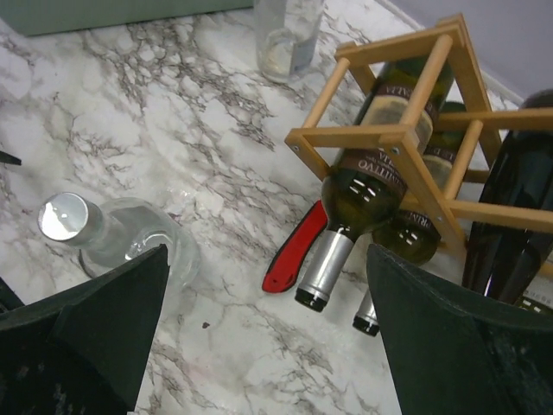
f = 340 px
- Distance to the spot at pixel (x=69, y=190) exceeds distance to the spot at pixel (x=399, y=68) by how much (millimetres)? No need to be exact.
- Approximately 141 millimetres.
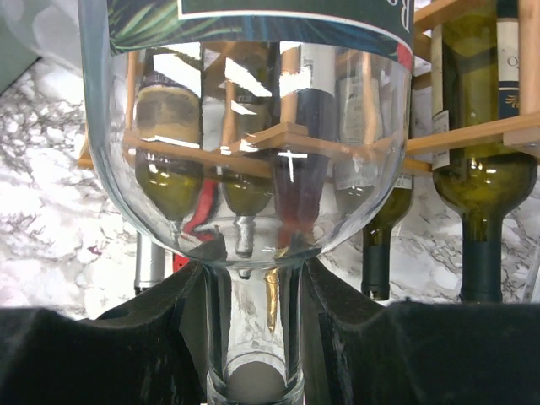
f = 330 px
- Distance to the spot at pixel (x=56, y=44) exceeds distance to the spot at pixel (x=164, y=294) by how much (millimetres)? No need to be exact.
- Approximately 358 millimetres.
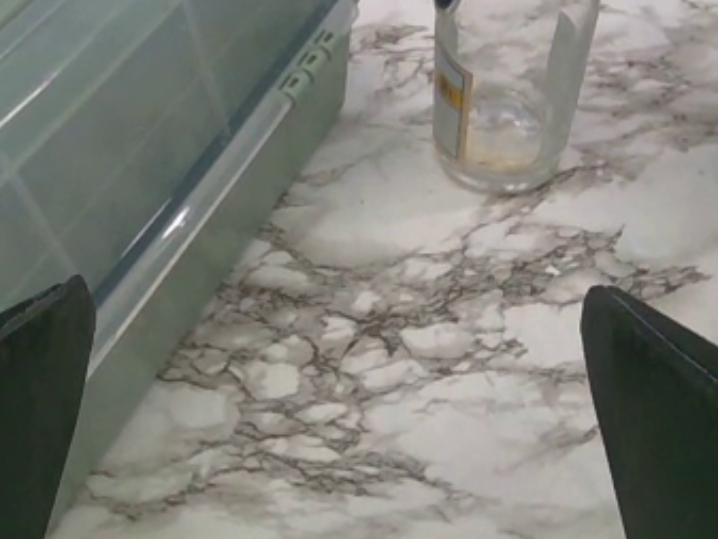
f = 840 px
- Distance to the spot at pixel (x=457, y=211) exceeds distance to the spot at pixel (x=346, y=469) by how much (millimetres)? No need to be exact.
- Approximately 91 millimetres.
